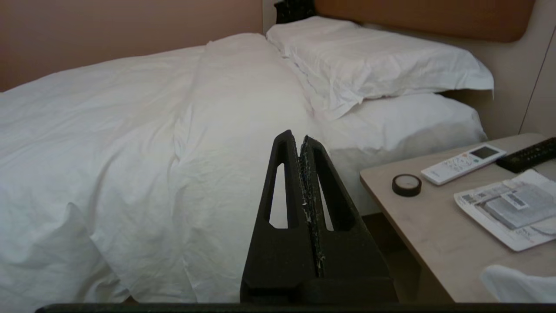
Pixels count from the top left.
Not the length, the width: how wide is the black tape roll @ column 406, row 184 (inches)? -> 2.2 inches
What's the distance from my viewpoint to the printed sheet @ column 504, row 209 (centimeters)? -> 47.3 centimeters
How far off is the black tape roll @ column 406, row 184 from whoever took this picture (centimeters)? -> 57.8 centimeters
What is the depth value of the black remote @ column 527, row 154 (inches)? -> 23.6 inches
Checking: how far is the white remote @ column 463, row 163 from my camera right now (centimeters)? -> 60.0 centimeters
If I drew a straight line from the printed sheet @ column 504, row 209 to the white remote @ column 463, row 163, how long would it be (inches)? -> 5.8 inches
